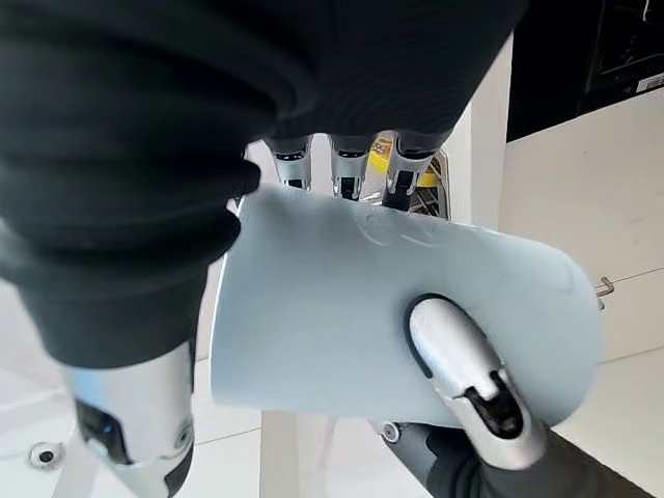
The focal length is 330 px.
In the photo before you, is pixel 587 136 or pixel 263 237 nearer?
pixel 263 237

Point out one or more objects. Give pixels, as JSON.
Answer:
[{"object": "wall", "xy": [569, 192]}]

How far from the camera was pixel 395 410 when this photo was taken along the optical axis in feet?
0.33

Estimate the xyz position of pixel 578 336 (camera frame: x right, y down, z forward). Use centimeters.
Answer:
(8.0, 2.2, 10.0)

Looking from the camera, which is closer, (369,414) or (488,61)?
(488,61)

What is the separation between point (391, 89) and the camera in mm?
71

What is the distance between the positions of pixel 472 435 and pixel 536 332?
3.6 centimetres

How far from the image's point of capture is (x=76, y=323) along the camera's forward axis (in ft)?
0.17

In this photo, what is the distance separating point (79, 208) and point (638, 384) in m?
1.25

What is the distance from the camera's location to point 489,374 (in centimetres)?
8.7

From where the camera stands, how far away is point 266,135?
2.54 inches

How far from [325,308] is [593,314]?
86 mm

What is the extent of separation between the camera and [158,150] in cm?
4.4

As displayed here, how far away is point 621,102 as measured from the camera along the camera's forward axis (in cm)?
38.0

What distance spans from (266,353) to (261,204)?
0.137 ft

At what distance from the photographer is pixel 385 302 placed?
0.09 metres

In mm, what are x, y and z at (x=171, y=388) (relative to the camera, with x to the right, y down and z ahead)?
(-29, 25, 67)

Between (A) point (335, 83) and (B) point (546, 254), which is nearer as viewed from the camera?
(A) point (335, 83)
